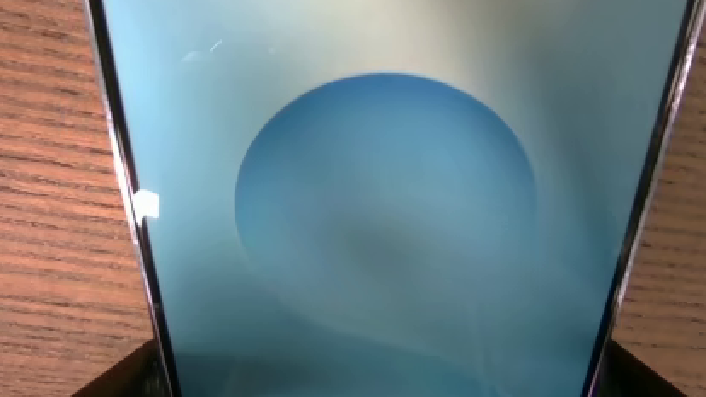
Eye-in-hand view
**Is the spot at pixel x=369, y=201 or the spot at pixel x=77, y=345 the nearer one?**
the spot at pixel x=369, y=201

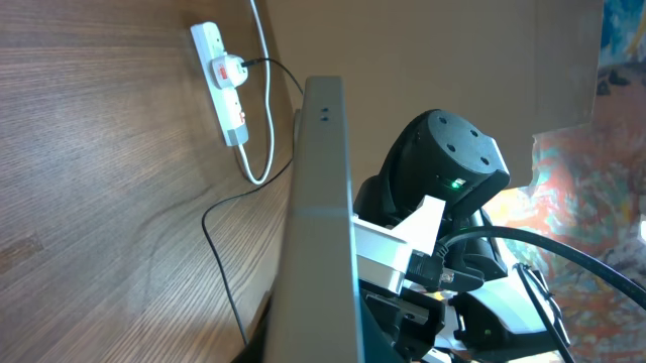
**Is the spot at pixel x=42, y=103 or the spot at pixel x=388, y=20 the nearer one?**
the spot at pixel x=42, y=103

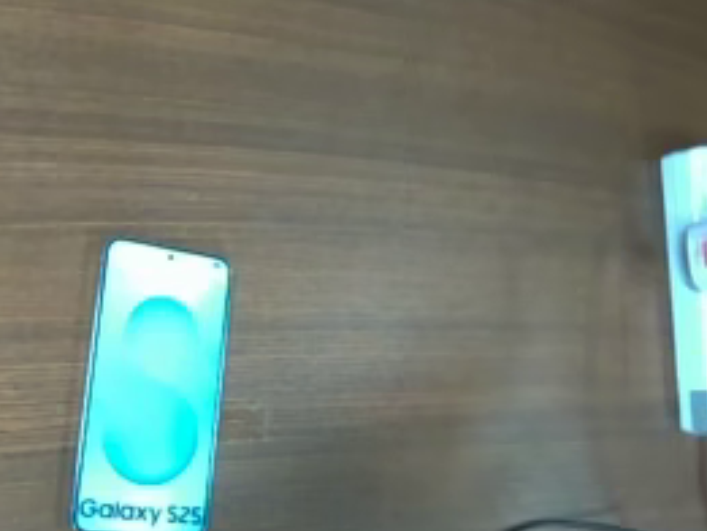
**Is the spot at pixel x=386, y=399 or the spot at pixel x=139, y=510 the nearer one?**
the spot at pixel x=139, y=510

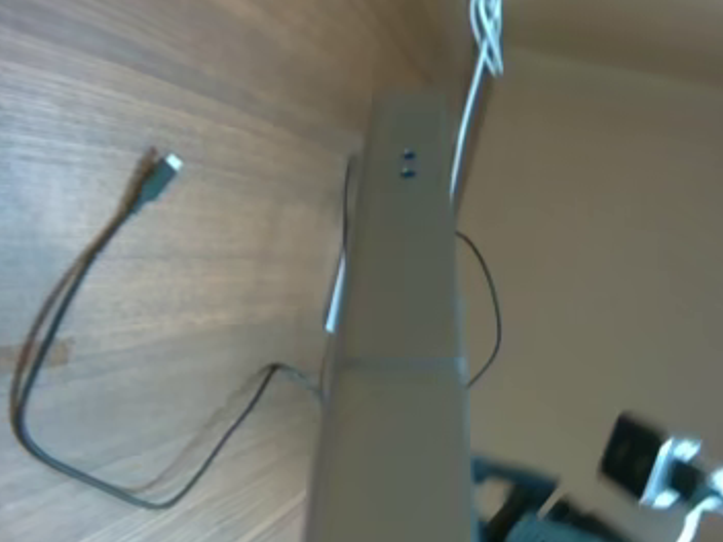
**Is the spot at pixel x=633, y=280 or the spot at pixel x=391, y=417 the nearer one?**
the spot at pixel x=391, y=417

